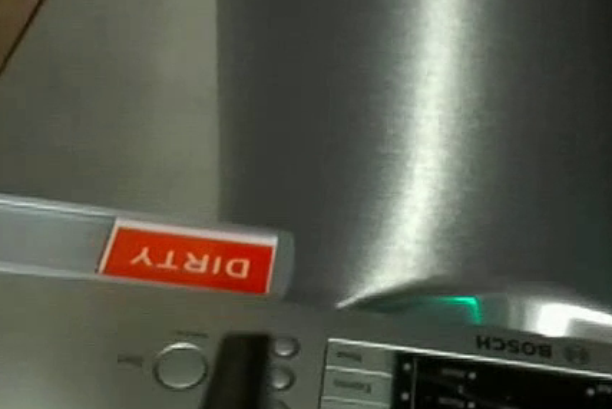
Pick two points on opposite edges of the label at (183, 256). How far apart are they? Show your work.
Physical size ≈ 7.7 cm
Edge pixels: (106, 247), (271, 267)
Size in pixels = sqrt((271 - 106)^2 + (267 - 247)^2) = 166 px
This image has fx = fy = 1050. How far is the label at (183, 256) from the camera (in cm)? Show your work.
Depth = focal length * physical size / size in pixels = 1050 * 7.7 / 166 = 48.7 cm
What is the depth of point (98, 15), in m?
0.648
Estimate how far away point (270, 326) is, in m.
0.456
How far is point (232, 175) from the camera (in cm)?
54.6
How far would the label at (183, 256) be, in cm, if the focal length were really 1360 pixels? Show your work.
Depth = focal length * physical size / size in pixels = 1360 * 7.7 / 166 = 63.1 cm
